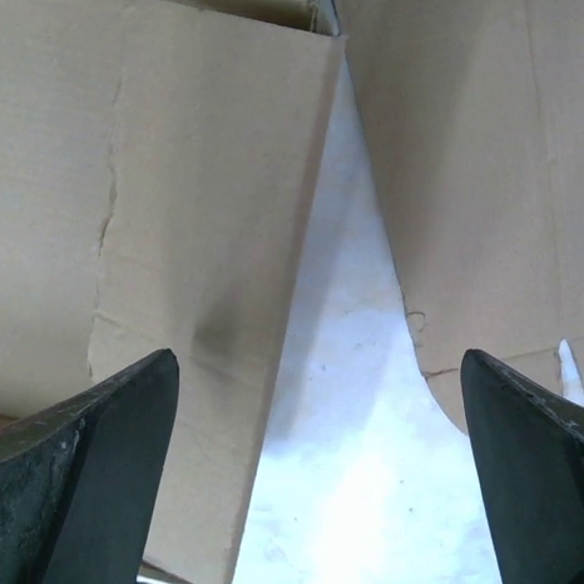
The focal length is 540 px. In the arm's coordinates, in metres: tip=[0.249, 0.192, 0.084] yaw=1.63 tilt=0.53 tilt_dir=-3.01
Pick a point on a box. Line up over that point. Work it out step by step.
Box: pixel (65, 132)
Spot straight below the gripper: (329, 281)
Offset right in the image ≈ -0.096 m
Offset up in the image ≈ 0.056 m
Image right, in the arm's axes = (cos(yaw), sin(yaw)) = (cos(1.63), sin(1.63)) = (-0.059, 0.998)
Image up, in the arm's axes = (-sin(yaw), cos(yaw)) = (-0.998, -0.059)
Move = offset right × image right + offset up × image up = -0.096 × (-0.059, 0.998) + 0.056 × (-0.998, -0.059) = (-0.050, -0.099) m
Target = tip + move = (0.249, 0.192) + (-0.050, -0.099) = (0.199, 0.093) m
Length of the move = √((-0.050)² + (-0.099)²) = 0.111 m
Already lined up (within 0.02 m)? 0.111 ≥ 0.02, so no
